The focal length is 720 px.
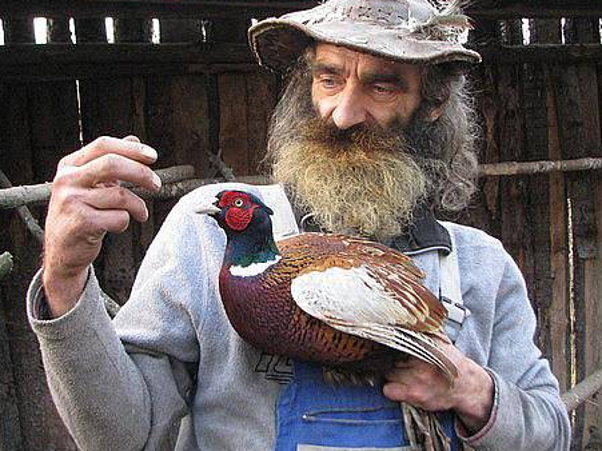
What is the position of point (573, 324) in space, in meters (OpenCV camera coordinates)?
(1.97, 0.72, 5.18)

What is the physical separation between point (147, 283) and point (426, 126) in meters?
0.95

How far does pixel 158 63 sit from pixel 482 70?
2.15 m

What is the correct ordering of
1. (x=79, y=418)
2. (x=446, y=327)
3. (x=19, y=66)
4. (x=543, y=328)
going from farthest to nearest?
(x=543, y=328), (x=19, y=66), (x=446, y=327), (x=79, y=418)

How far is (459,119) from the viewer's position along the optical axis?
2.24 meters

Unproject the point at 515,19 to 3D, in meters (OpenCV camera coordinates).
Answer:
(1.41, -1.36, 4.76)

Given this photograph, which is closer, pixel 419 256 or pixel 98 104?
pixel 419 256

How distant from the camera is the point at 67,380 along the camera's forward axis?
1.39 m

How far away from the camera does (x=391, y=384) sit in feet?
5.10

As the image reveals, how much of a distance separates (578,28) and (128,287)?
3600 millimetres

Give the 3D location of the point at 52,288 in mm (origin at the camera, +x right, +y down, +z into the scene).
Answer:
(-466, 119, 1356)

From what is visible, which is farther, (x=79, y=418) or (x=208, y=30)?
(x=208, y=30)

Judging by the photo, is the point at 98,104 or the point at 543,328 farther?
the point at 543,328

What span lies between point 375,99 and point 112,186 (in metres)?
0.89

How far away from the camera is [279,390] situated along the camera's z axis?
159 cm

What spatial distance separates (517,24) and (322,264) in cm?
412

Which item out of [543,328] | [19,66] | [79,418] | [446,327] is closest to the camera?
[79,418]

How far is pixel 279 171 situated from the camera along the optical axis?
203 centimetres

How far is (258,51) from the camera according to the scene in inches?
88.6

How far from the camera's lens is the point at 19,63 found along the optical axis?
392 centimetres

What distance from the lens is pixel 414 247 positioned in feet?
5.97

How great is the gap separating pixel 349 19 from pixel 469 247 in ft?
2.23

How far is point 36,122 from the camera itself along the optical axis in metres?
4.07
